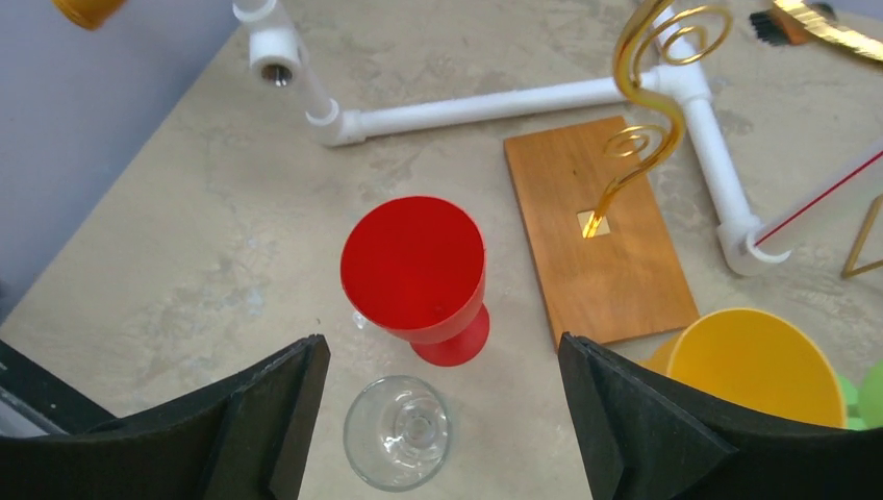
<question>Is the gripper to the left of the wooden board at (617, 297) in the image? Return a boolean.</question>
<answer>true</answer>
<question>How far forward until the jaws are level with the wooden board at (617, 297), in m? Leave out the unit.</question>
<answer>0.15</answer>
